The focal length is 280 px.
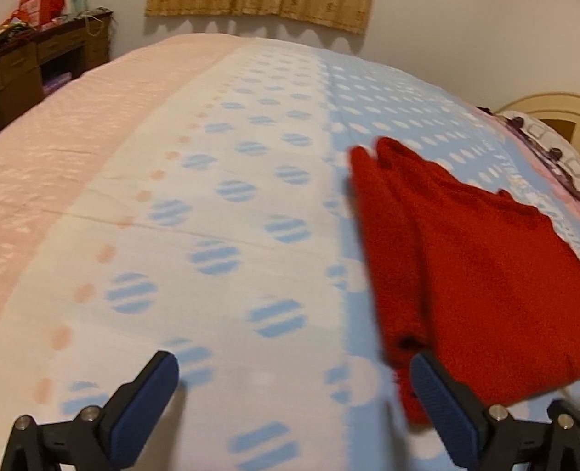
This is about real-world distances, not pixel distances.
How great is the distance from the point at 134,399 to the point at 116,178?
0.204 metres

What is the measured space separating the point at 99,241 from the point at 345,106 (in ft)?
1.332

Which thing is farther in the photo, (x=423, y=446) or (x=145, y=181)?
(x=145, y=181)

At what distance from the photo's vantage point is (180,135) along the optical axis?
274 mm

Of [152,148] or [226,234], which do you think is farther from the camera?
[152,148]

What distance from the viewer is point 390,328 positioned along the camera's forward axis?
14.0 cm

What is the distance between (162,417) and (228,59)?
0.673 meters

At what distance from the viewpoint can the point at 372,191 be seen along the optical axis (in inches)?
7.97

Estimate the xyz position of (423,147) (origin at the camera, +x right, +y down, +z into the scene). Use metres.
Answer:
(0.202, -0.140, 0.383)

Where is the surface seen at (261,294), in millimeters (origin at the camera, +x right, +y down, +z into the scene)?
(-17, 34, 161)

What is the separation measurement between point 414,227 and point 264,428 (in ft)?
0.507

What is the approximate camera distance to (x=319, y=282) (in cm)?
17.5

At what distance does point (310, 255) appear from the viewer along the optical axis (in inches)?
7.47

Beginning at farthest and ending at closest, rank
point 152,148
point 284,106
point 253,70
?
point 253,70 > point 284,106 > point 152,148

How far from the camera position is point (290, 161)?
27.0cm

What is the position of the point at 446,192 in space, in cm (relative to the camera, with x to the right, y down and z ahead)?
(17.3, -5.3, 27.9)

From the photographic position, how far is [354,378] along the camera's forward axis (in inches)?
5.20

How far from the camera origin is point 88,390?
96 mm

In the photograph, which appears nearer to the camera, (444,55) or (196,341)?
(196,341)

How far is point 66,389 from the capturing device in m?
0.091

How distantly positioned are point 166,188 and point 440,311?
21.7cm

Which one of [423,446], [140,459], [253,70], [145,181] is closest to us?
[140,459]

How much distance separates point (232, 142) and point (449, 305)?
9.65 inches
